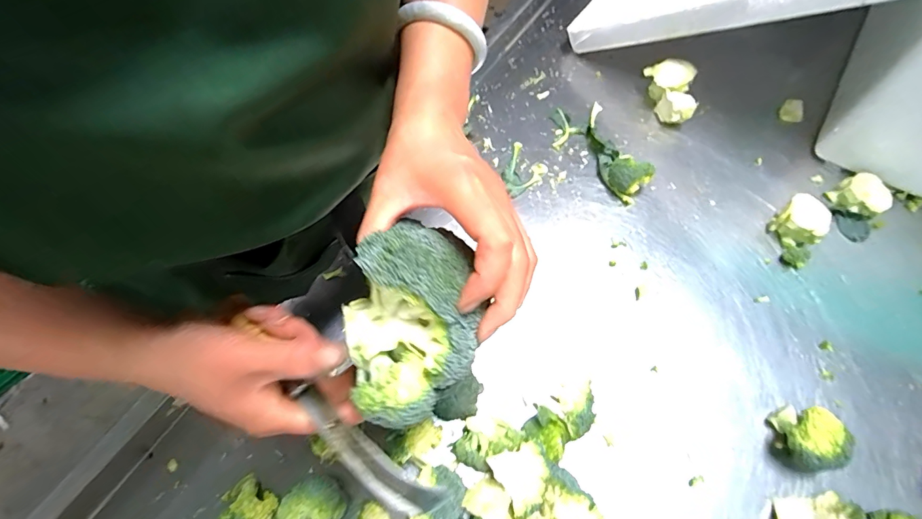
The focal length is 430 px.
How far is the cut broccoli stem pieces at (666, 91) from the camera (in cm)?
59.3
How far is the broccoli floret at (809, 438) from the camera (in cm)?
39.1
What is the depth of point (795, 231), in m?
0.48
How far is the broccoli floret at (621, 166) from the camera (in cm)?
56.1
